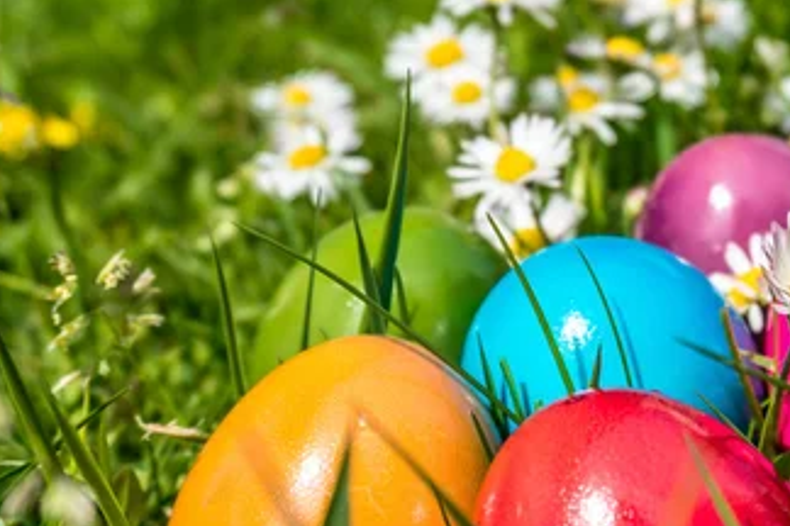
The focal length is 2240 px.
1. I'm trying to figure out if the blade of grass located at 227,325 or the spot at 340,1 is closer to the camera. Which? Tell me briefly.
The closer one is the blade of grass located at 227,325.
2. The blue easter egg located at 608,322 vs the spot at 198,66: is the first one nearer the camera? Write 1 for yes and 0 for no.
1
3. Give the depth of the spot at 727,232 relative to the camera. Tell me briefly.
Roughly 0.372 m from the viewpoint.
